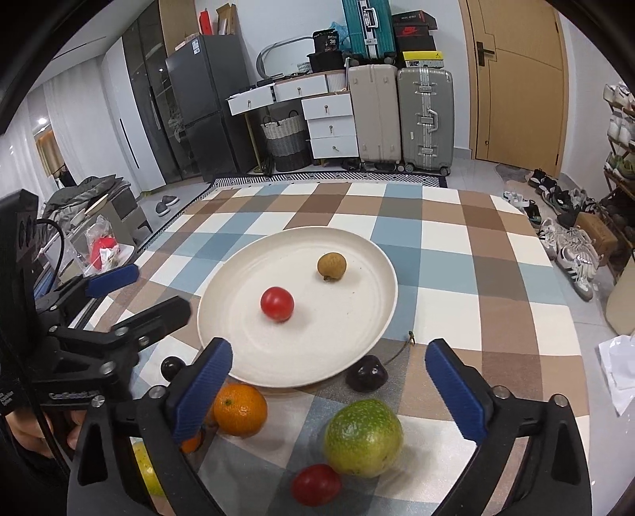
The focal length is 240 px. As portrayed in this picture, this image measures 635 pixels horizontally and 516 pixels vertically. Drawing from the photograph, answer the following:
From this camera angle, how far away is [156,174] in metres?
2.62

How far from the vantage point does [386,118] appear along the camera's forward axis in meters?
1.46

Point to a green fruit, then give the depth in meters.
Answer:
(362, 437), 0.120 meters

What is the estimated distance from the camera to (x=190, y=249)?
1.323 feet

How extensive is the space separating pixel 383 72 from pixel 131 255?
5.834 feet

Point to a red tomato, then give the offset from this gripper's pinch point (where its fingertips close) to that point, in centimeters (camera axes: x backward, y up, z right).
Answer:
(277, 304), offset (-11.0, 0.7, -5.3)

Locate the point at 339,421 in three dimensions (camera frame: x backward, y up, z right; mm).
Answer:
(-135, -93, 7)

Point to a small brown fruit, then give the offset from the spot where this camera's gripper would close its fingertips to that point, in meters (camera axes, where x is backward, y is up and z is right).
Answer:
[332,266], offset (-0.142, 0.045, 0.002)

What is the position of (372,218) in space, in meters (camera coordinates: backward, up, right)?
(-0.379, 0.090, 0.068)

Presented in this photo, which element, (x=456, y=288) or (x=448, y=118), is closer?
(x=456, y=288)

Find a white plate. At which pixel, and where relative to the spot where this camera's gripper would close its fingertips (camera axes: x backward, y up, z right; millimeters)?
(357, 341), offset (-96, -27, 26)

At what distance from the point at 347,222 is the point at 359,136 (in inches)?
63.07

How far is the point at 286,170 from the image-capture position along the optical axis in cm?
205.4

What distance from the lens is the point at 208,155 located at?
2.10 metres

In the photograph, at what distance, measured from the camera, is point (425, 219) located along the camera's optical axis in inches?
14.16

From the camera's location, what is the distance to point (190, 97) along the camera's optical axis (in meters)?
1.62

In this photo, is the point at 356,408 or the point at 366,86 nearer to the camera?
the point at 356,408

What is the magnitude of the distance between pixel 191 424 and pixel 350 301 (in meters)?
0.21

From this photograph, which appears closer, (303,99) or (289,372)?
(289,372)

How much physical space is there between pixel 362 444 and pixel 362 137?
191.3 centimetres

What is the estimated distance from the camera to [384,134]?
1.56 metres
